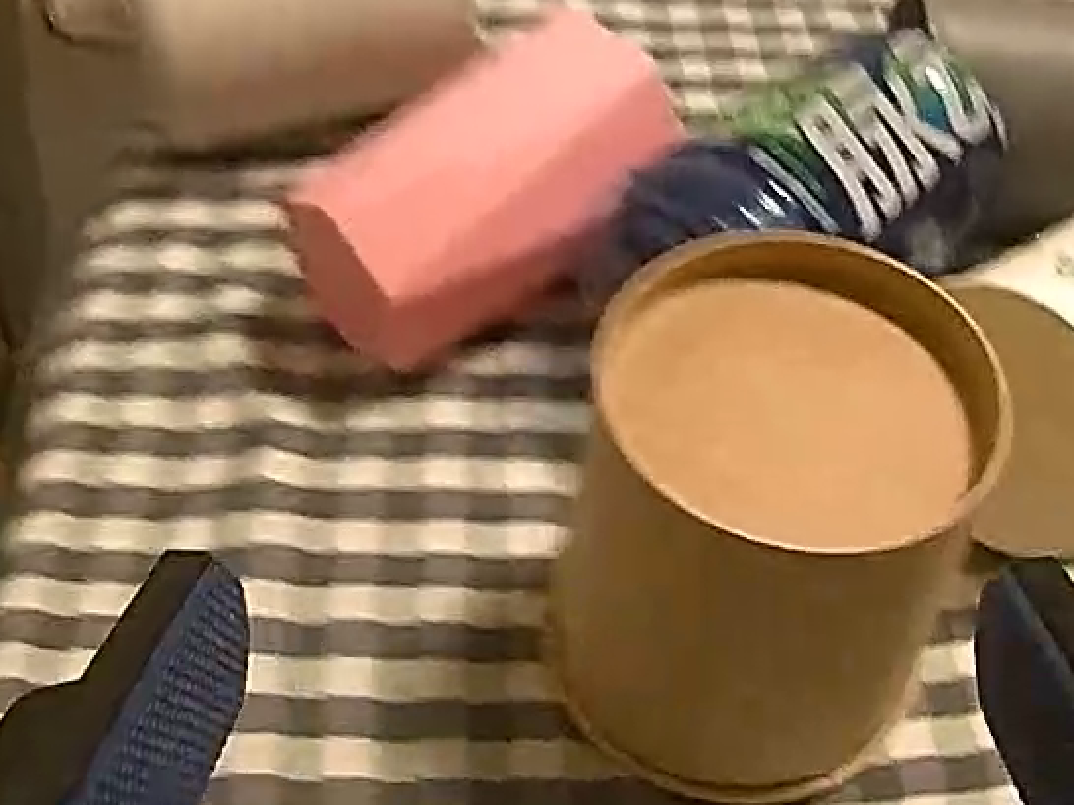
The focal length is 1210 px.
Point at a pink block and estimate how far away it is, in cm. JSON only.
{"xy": [473, 193], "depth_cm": 29.5}
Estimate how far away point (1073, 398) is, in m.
0.249
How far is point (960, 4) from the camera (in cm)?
33.5
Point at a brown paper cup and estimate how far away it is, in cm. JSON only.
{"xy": [801, 424], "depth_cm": 20.9}
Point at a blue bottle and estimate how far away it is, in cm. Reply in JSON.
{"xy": [876, 148], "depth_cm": 29.4}
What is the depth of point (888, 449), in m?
0.206
